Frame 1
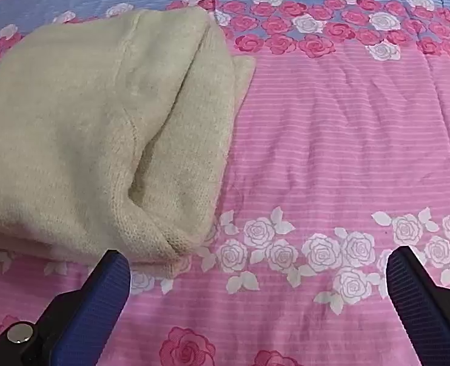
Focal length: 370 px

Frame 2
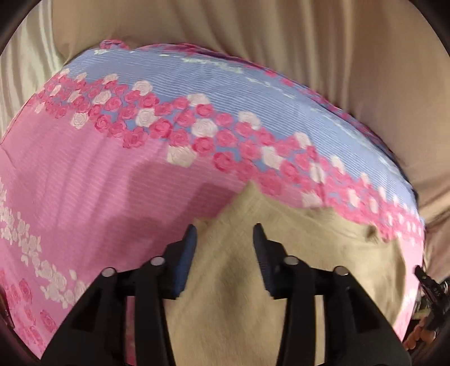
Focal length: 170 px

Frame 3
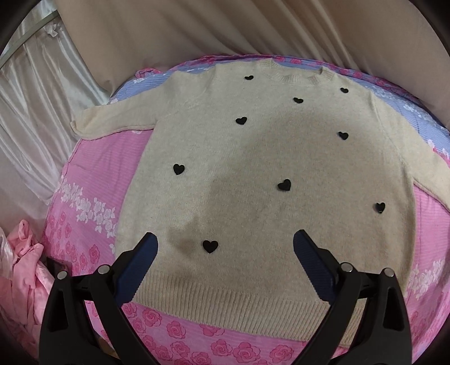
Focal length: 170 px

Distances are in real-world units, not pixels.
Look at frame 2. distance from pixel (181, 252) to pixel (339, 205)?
Approximately 27 centimeters.
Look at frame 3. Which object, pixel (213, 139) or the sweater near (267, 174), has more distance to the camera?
Pixel (213, 139).
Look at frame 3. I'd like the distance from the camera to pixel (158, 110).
Approximately 34 centimeters.
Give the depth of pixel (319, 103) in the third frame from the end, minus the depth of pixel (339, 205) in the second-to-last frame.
7 centimeters.
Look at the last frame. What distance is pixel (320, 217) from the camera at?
Approximately 20 centimeters.
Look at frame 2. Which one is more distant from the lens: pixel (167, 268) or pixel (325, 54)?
Pixel (325, 54).
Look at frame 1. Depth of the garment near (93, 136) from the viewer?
Approximately 22 centimeters.
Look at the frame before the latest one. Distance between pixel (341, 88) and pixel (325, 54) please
Approximately 10 centimeters.
